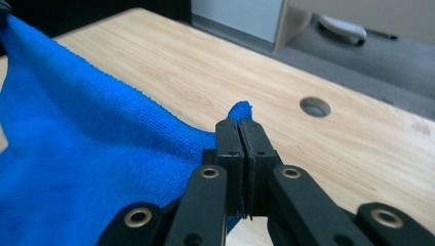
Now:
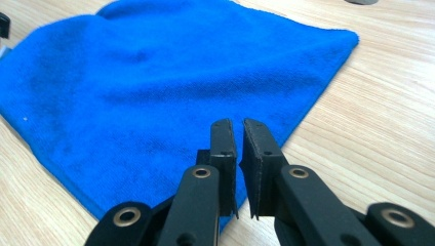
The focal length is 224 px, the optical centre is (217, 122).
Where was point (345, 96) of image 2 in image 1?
hidden
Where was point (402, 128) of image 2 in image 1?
out of view
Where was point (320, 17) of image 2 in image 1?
[278, 130]
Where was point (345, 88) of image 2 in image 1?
hidden
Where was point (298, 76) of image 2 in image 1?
hidden
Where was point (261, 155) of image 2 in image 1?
on the gripper
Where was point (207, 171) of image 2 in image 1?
on the gripper
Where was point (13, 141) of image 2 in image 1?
out of view
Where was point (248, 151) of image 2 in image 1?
on the gripper
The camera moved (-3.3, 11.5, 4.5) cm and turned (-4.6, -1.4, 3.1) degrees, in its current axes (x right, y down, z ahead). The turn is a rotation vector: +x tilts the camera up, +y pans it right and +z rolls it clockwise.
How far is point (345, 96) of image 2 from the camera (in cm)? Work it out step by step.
In image 1: hidden, so can't triangulate
Depth ≈ 19.8 cm
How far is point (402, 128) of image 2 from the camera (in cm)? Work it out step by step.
In image 1: out of view, so can't triangulate
Depth ≈ 17.5 cm
